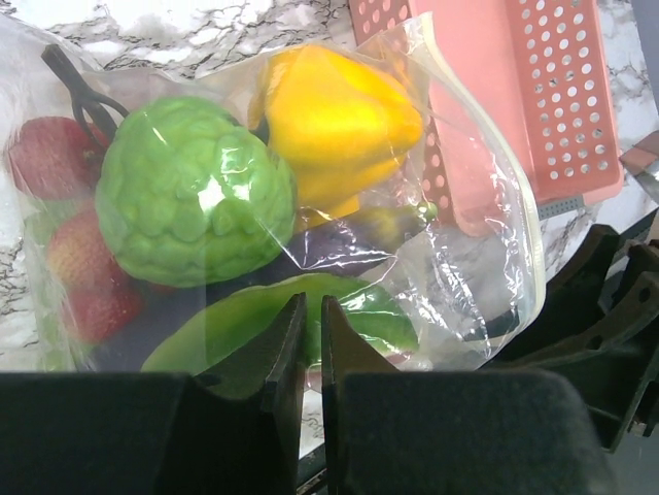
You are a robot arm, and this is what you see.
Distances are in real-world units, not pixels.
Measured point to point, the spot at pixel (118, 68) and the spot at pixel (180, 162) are 17 cm apart.
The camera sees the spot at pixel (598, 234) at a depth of 25 cm.
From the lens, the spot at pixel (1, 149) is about 23 cm away.
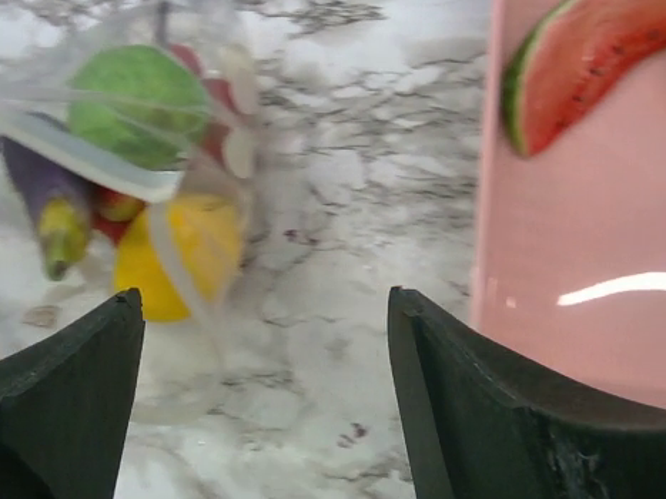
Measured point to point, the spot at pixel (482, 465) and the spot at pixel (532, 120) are 30 cm apart.
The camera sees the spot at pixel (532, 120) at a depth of 34 cm.
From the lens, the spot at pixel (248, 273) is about 39 cm away.
